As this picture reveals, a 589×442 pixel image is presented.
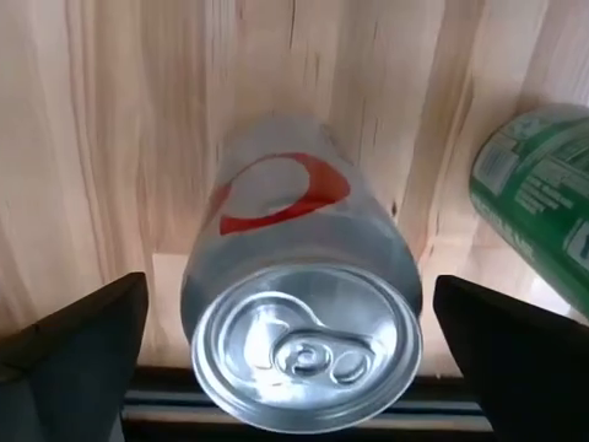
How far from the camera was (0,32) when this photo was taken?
0.164 meters

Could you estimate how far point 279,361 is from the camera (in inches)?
3.81

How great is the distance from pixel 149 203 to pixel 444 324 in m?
0.157

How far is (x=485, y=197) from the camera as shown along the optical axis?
0.188 meters

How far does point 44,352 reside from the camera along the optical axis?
60 mm

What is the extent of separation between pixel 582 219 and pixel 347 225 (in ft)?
0.288

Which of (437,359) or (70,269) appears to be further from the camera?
(437,359)

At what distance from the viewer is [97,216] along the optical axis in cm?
20.6

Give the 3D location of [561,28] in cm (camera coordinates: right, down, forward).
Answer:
(11.5, -8.3, 18.0)

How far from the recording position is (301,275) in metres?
0.087

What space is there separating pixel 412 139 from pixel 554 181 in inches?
2.58

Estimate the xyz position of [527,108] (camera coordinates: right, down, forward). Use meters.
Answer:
(0.109, -0.053, 0.195)

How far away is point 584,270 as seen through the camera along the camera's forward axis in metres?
0.131

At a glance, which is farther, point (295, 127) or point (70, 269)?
point (70, 269)

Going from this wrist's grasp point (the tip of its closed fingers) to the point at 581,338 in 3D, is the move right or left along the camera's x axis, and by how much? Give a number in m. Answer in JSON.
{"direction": "right", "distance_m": 0.048}

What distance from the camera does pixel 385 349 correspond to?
3.88 inches

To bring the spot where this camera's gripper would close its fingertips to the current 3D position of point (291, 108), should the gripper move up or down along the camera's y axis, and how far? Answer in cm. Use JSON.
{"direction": "up", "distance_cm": 7.1}

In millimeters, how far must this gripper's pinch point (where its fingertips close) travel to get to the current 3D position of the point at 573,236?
93

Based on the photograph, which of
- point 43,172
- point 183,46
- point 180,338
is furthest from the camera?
point 180,338

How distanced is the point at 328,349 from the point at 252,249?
3.1cm

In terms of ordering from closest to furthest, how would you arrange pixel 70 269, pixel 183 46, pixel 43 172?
pixel 183 46, pixel 43 172, pixel 70 269

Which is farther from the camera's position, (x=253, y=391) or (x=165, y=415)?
(x=165, y=415)

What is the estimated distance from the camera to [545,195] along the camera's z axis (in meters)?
0.151

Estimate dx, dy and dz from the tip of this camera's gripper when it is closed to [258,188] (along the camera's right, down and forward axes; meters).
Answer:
(-0.012, -0.028, 0.001)

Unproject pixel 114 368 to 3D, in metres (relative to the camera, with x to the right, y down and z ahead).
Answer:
(-0.039, 0.032, 0.083)

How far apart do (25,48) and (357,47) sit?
14.8 cm

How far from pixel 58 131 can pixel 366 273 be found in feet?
0.563
